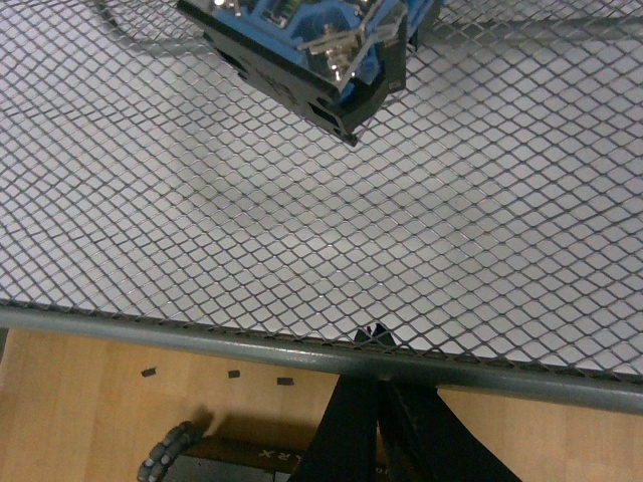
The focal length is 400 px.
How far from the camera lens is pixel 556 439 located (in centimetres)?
73.3

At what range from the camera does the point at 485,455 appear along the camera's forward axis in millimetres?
64

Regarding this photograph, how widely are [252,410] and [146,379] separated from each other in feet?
0.857

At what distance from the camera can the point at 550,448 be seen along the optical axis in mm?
735

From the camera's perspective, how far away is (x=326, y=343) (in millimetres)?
86

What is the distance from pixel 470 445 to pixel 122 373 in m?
1.015

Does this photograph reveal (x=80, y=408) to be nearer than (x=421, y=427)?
No

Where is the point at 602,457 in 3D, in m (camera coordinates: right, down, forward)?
(0.508, 0.384, 0.720)

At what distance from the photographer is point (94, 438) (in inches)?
35.94

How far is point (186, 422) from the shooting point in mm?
863

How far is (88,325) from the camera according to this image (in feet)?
0.301

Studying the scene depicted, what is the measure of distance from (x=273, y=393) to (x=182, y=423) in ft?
0.692

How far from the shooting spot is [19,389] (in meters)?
0.966

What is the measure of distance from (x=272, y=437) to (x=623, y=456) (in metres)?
0.659

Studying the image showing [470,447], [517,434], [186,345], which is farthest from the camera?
[517,434]

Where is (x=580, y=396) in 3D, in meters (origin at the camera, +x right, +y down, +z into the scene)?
(0.049, 0.028, 0.074)

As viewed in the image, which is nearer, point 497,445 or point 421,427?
point 421,427

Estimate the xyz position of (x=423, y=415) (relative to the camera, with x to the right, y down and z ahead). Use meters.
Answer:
(0.018, 0.030, 0.071)

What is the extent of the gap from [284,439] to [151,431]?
0.309m

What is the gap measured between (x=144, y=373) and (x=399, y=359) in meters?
0.964

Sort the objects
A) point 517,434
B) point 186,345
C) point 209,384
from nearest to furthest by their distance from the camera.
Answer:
1. point 186,345
2. point 517,434
3. point 209,384

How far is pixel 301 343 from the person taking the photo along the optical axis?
85 mm

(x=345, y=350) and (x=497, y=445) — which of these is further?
(x=497, y=445)
